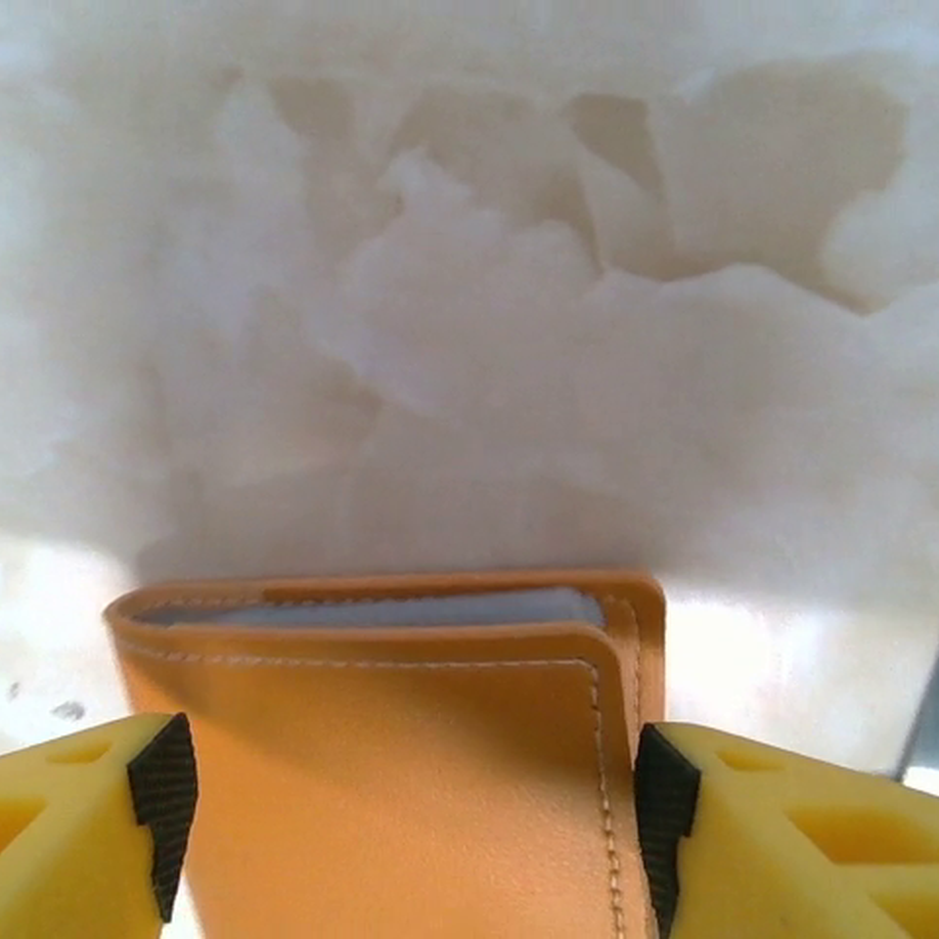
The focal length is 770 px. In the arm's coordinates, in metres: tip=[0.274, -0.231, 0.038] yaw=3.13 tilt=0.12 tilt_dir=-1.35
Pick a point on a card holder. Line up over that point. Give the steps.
Card holder: pixel (392, 754)
Going straight down, the gripper lands at: (416, 711)
Gap right in the picture: about -0.003 m
Gap up in the picture: about -0.007 m
Picture right, in the arm's axes = (cos(yaw), sin(yaw)) = (cos(3.13), sin(3.13)) = (-1.000, 0.012)
Picture up, in the arm's axes = (-sin(yaw), cos(yaw)) = (-0.012, -1.000)
Move = gap right * picture right + gap up * picture up = -0.003 * (-1.000, 0.012) + (-0.007) * (-0.012, -1.000) = (0.003, 0.007) m
New position = tip + move = (0.274, -0.231) + (0.003, 0.007) = (0.277, -0.224) m
Distance to move = sqrt(0.003^2 + 0.007^2) = 0.008 m
Lined up already (within 0.02 m)? 0.008 < 0.02, so yes
